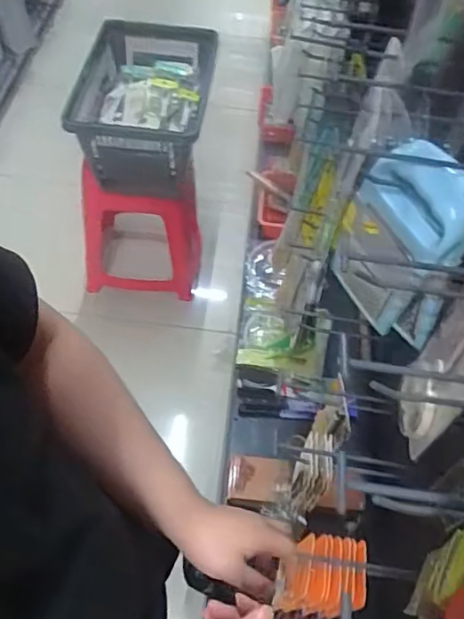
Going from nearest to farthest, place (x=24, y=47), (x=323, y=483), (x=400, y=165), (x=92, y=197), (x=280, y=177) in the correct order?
(x=400, y=165) < (x=323, y=483) < (x=92, y=197) < (x=280, y=177) < (x=24, y=47)

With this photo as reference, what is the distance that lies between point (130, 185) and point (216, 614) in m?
1.13

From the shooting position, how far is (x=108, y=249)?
1.82m

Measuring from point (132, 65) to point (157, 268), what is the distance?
1.948 feet

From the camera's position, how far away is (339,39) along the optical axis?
1.24 m

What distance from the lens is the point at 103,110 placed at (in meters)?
1.42

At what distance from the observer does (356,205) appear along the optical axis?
0.65 m

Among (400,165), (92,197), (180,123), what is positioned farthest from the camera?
(92,197)

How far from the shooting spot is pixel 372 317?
2.427 feet

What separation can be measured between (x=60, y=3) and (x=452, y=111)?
2286 millimetres

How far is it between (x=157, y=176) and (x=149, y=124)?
0.12 m

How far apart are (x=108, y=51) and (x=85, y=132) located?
1.247 ft

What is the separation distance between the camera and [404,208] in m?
0.59

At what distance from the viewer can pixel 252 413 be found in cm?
143.4

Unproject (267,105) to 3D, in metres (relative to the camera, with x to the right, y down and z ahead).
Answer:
(0.128, -0.745, 2.043)

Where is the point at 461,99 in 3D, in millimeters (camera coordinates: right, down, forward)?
(264, -242, 647)

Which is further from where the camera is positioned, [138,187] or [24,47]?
[24,47]

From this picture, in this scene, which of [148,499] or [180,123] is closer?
[148,499]

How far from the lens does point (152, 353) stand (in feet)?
5.66

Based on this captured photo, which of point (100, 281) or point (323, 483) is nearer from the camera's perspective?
point (323, 483)

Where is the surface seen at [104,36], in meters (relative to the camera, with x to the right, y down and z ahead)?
(-0.339, -0.725, 1.490)

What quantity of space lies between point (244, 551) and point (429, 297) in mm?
359

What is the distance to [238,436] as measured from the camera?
4.619 feet
